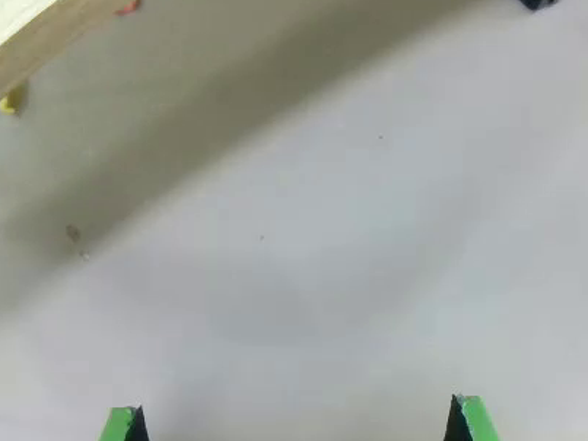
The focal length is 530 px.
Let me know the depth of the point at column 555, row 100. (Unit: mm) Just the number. 242
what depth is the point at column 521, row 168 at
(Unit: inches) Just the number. 9.4
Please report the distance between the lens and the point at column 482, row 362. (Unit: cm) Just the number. 22.3
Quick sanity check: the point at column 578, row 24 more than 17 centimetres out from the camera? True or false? true
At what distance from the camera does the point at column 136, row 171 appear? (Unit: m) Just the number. 0.257
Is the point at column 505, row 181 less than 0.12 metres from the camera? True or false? false
